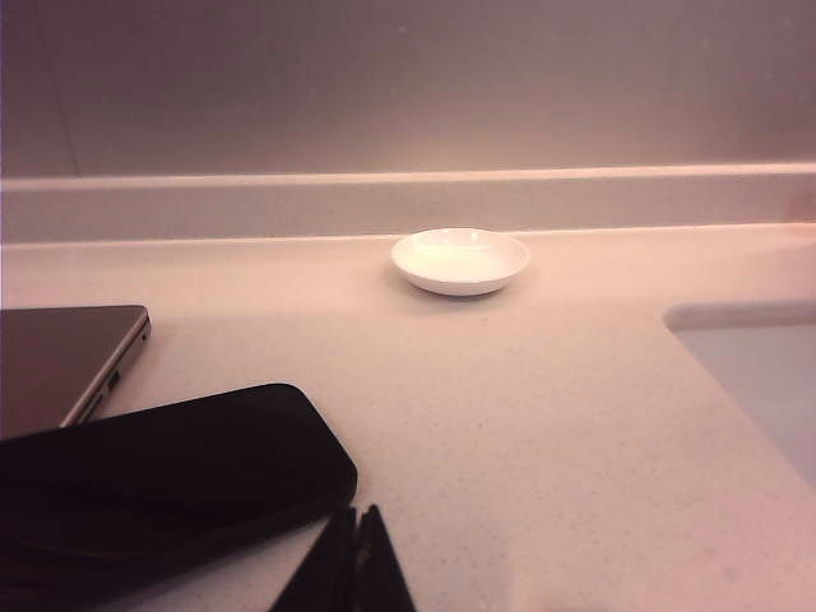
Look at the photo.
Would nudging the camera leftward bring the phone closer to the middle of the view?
yes
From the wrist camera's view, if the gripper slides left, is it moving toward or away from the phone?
toward
